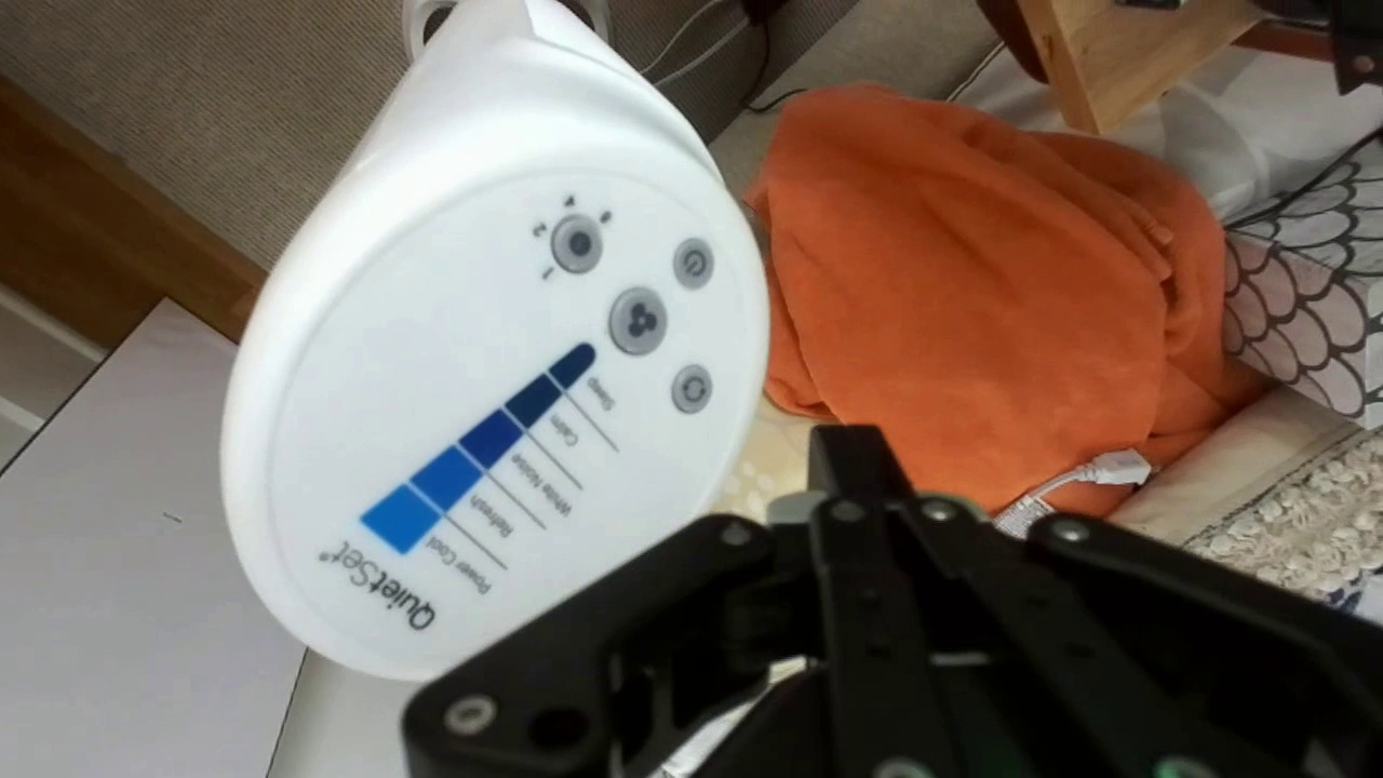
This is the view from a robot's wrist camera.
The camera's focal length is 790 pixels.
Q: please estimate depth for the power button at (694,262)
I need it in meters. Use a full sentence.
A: The camera sees the power button at (694,262) at a depth of 0.196 m.
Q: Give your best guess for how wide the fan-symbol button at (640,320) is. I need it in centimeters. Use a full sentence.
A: Side to side, the width of the fan-symbol button at (640,320) is about 1.4 cm.
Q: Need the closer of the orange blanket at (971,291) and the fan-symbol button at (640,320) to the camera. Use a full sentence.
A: Of the orange blanket at (971,291) and the fan-symbol button at (640,320), nearest the camera position is the fan-symbol button.
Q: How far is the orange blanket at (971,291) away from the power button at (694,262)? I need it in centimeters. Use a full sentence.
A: Between the orange blanket at (971,291) and the power button at (694,262), the distance is 37.6 cm.
